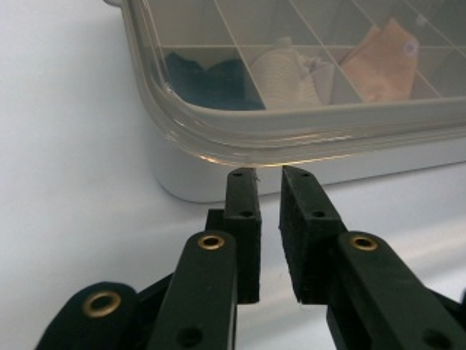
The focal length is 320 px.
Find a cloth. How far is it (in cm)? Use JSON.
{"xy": [379, 64], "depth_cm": 21.4}
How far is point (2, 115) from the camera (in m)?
0.197
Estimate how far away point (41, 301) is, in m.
0.142
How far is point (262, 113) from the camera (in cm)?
12.9
